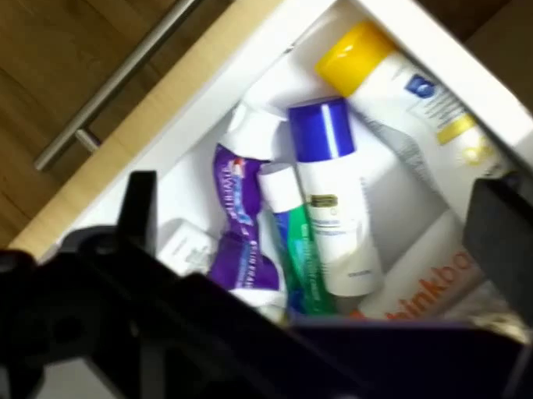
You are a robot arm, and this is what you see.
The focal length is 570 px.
Prompt: Compared with the purple tube, does the metal bar handle have more room between it and the photo's top edge?
Response: No

Prompt: Which of the blue-capped bottle located at x=333, y=211 or the metal bar handle leaves more empty space between itself and the bottom of the image?
Response: The metal bar handle

Prompt: Suppose the picture is spun 180°: on which side of the purple tube does the blue-capped bottle located at x=333, y=211 land, right or left?
Response: Left

Prompt: If the column index for the blue-capped bottle located at x=333, y=211 were accidentally copied from the metal bar handle, would it be too large or too small, with columns numbered left to right?
Response: Too small

Prompt: A lid slides in horizontally and hides the metal bar handle only after hiding the purple tube. From which side of the image does it enter: left or right?
Response: Right

